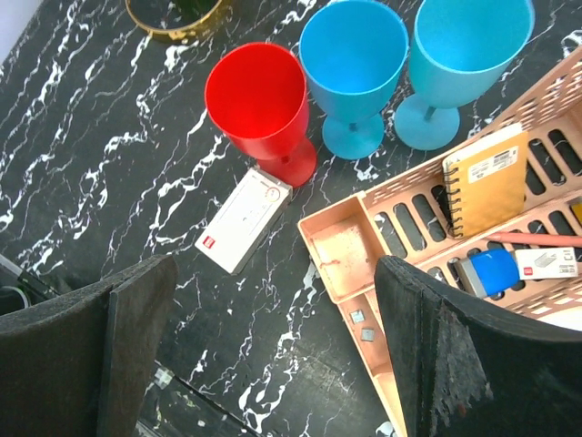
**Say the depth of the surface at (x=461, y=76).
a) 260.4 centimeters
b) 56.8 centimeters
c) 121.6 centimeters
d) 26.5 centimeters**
d) 26.5 centimeters

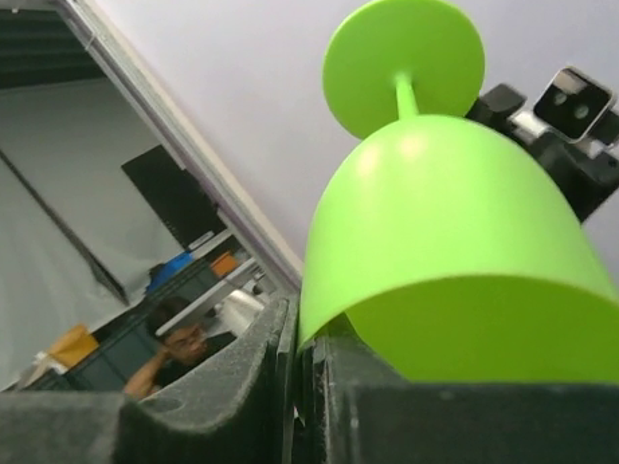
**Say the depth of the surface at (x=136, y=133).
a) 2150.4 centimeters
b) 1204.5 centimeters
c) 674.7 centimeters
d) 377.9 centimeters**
d) 377.9 centimeters

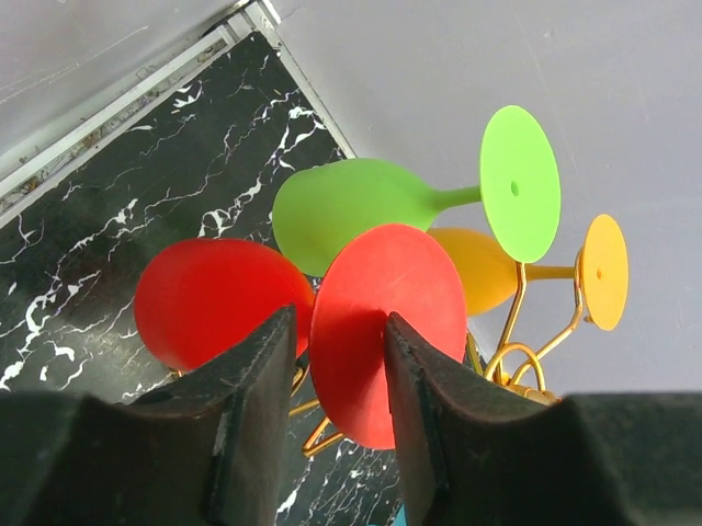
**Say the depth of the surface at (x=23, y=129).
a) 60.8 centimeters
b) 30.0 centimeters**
b) 30.0 centimeters

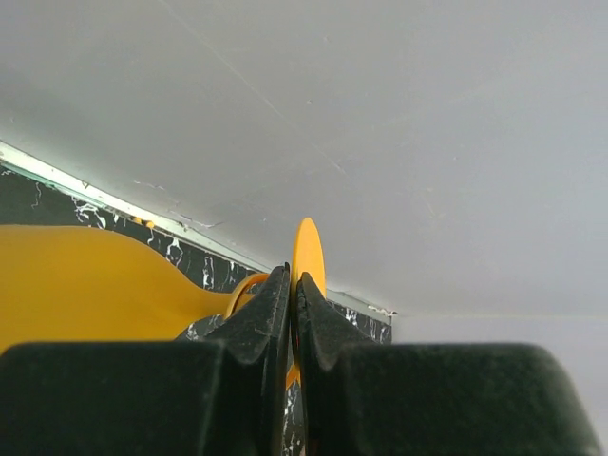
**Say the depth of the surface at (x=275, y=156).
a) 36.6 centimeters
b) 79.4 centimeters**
a) 36.6 centimeters

